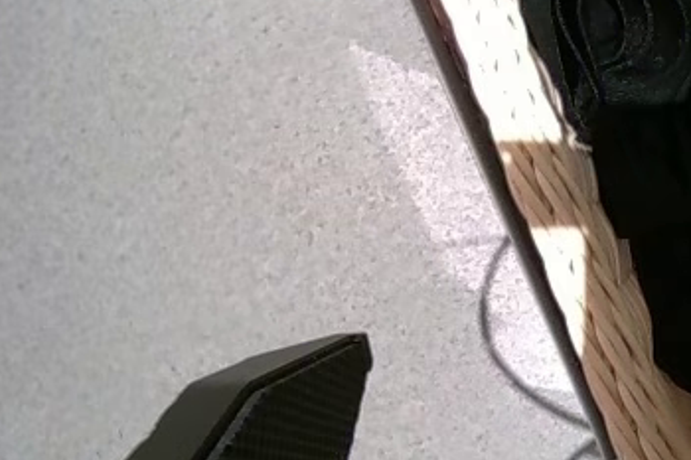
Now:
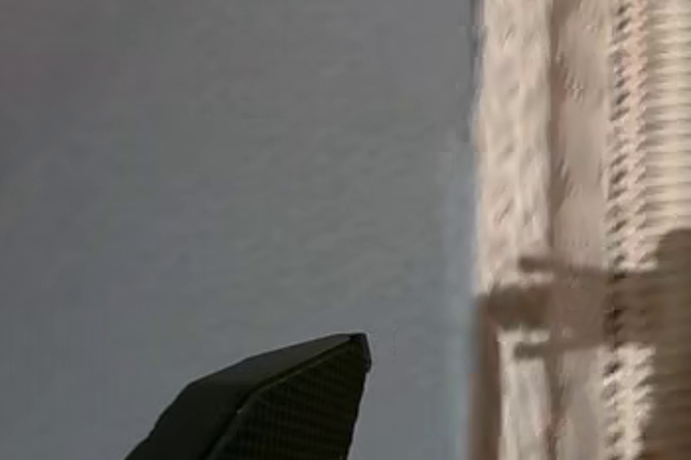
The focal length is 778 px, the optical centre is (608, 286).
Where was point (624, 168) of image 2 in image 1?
out of view
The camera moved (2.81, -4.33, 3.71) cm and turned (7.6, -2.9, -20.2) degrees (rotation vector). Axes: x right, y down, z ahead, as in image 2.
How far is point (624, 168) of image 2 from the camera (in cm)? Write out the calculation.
In image 1: out of view, so can't triangulate
Depth by eye ≈ 23.1 cm
